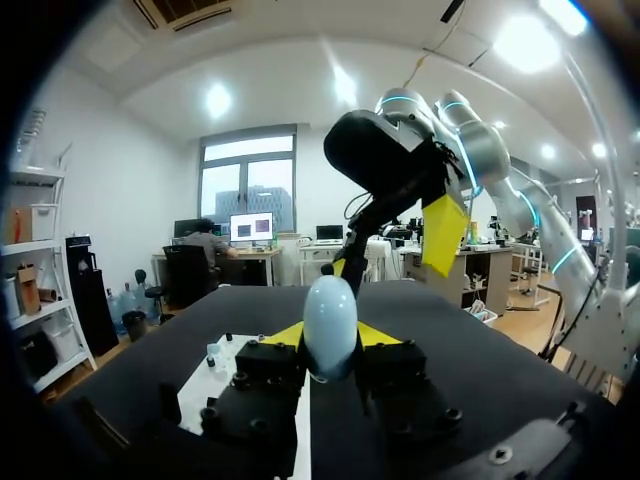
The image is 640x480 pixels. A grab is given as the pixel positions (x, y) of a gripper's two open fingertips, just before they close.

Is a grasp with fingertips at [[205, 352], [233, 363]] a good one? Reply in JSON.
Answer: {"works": true}

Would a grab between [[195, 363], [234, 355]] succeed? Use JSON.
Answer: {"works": true}

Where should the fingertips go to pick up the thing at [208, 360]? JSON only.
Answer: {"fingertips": [[200, 357], [229, 361]]}

